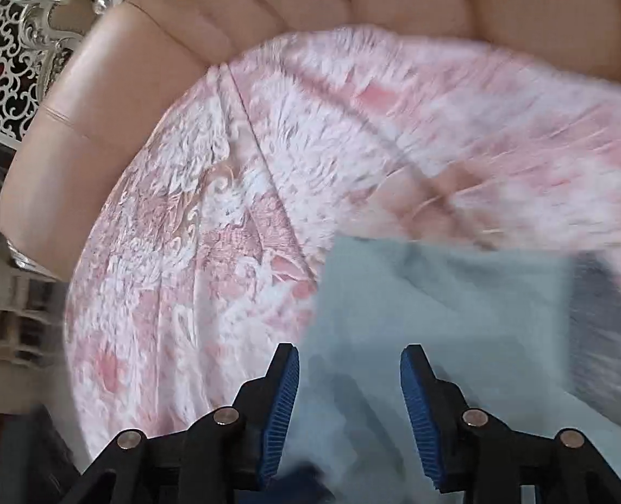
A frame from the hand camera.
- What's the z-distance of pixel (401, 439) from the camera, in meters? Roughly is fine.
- 0.13 meters
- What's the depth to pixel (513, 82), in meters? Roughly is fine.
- 0.19 meters
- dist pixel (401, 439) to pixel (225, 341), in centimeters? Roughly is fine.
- 13 centimeters
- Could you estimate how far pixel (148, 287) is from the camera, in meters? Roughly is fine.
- 0.28 meters
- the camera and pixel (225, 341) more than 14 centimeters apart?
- Yes
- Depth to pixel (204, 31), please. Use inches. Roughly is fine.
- 14 inches
